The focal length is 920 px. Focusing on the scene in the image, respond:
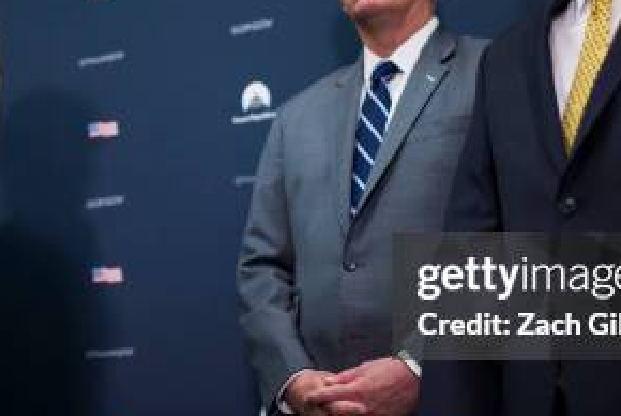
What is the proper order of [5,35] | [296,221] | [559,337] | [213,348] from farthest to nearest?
[5,35]
[213,348]
[296,221]
[559,337]

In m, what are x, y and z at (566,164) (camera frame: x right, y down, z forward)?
(0.36, -0.06, 1.32)

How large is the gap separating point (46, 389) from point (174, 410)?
0.50 metres

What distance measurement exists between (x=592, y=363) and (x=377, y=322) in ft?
2.29

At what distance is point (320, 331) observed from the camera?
1.98 m

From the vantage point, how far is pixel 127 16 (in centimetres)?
321

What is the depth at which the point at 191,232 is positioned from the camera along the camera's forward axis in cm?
296

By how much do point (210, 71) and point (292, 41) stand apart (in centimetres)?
31

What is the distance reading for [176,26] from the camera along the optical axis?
10.2 feet

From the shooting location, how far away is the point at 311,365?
1948mm

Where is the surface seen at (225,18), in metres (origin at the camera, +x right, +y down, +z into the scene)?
(-0.28, -0.63, 3.03)

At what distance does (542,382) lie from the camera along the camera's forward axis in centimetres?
129

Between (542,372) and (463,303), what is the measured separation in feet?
0.61

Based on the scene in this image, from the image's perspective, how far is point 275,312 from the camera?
2.05 meters

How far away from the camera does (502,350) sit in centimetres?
137

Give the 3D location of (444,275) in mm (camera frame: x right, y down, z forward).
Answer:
(210, 105, 1472)

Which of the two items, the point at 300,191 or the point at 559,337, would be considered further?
the point at 300,191

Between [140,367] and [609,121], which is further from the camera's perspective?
[140,367]

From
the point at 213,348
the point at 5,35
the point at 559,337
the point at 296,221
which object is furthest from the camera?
the point at 5,35

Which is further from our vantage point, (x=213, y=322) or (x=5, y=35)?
(x=5, y=35)

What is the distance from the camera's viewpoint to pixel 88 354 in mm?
3035

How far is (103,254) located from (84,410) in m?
0.51

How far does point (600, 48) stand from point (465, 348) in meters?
0.50
